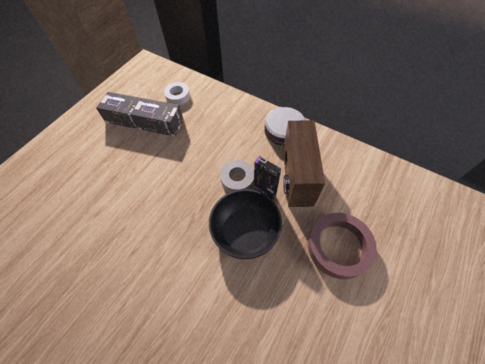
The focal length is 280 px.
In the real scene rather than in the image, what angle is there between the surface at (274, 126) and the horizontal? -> 1 deg
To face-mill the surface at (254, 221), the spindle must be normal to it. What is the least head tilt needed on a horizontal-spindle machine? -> 90 deg
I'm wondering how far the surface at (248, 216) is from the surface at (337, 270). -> 0.172 m
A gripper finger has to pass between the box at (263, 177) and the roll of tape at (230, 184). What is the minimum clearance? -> 0.007 m
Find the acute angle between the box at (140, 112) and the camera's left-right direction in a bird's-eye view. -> 15 deg
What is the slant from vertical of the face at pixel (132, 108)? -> 90 deg
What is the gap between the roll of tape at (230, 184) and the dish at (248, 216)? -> 0.015 m
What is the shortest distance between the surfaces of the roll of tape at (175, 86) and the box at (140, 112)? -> 0.037 m
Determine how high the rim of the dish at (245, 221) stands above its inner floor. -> 0.038 m
